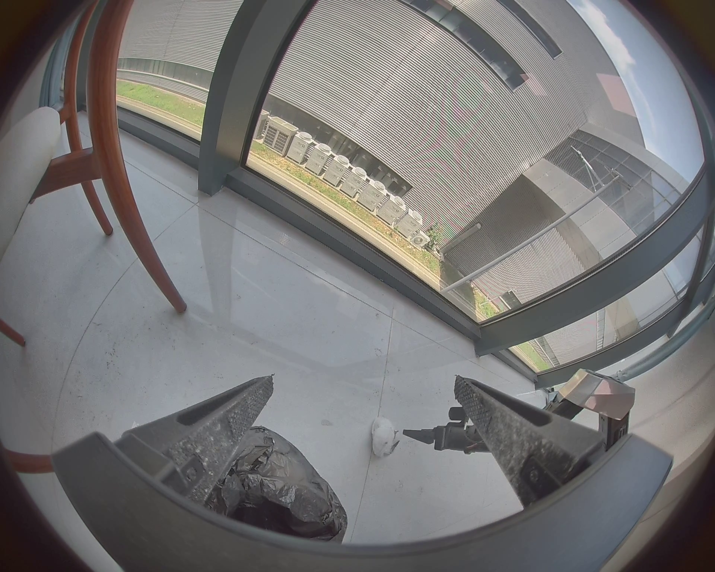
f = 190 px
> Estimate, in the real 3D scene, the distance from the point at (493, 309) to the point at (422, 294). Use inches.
approx 18.4 in
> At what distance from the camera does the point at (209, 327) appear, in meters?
The point at (209, 327) sits about 0.379 m away.
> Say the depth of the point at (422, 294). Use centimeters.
About 81.4 cm.
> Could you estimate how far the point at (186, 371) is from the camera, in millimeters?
I'd say 309 mm.
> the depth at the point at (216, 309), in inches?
Around 15.9 in.
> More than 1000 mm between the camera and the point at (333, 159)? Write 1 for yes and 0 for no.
0
